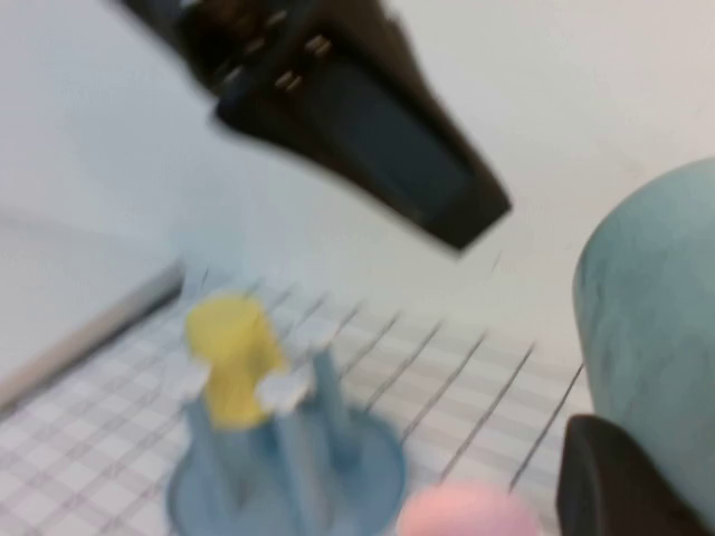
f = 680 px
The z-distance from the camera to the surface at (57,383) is 679 mm.
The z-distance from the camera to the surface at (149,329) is 741 mm.
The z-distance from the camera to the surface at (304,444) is 444 mm.
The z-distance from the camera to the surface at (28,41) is 758 mm.
